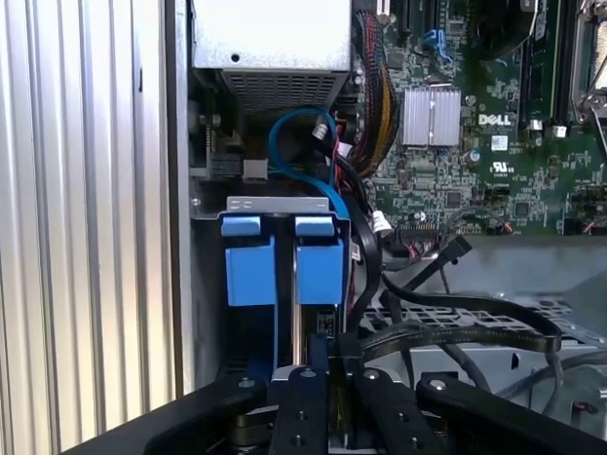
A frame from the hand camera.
Operator: Which one is more in the foreground, the silver box at pixel (271,33) or the spot at (47,423)?
Robot: The silver box at pixel (271,33).
Operator: What's the camera's distance to the disk at pixel (321,261) in cm?
Robot: 17.0 cm.
Operator: Looking at this photo, what's the depth of the green motherboard at pixel (475,120) in cm?
Robot: 30.3 cm.
Operator: At what distance from the camera does the spot at (165,205) appear in cm?
Robot: 31.4 cm.
Operator: So how far away from us is the spot at (229,86) in this picture in cm?
Robot: 17.2 cm.
Operator: Pick the nearer of the spot at (506,180) and the spot at (218,351).
Robot: The spot at (218,351).
